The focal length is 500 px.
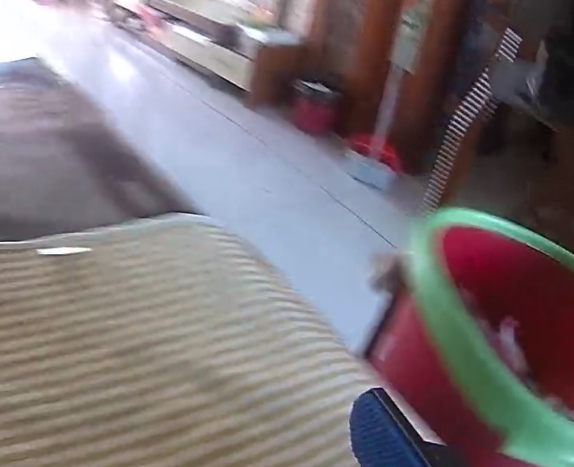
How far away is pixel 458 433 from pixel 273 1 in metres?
2.894

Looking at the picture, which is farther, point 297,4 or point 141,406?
point 297,4

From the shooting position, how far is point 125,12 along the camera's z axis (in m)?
3.377

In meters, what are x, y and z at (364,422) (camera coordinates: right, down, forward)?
(0.019, 0.041, 0.106)

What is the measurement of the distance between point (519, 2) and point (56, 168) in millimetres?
2887

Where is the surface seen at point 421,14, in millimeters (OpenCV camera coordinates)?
(665, -978, 2081)

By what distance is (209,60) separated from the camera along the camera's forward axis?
275.7 cm

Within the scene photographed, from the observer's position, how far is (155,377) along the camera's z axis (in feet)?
0.862

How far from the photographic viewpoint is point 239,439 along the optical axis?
0.247 meters

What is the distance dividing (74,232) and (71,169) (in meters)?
0.097

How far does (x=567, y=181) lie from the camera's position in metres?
0.570

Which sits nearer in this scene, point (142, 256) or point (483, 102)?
point (142, 256)

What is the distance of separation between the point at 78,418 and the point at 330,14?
2597mm

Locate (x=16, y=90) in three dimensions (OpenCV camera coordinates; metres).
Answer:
(-0.329, -0.186, 0.540)

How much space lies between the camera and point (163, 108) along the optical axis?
2.385 m

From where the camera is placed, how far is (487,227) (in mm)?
427

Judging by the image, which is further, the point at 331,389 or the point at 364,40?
the point at 364,40

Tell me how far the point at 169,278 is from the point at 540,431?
0.850ft

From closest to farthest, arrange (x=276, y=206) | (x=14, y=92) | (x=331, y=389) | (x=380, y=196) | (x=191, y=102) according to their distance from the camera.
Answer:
(x=331, y=389)
(x=14, y=92)
(x=276, y=206)
(x=380, y=196)
(x=191, y=102)

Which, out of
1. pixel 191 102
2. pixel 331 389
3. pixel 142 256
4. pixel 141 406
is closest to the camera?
pixel 141 406

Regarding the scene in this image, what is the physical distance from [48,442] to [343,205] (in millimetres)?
1854

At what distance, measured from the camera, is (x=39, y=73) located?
0.596 m

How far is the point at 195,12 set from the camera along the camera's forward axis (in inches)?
110.51
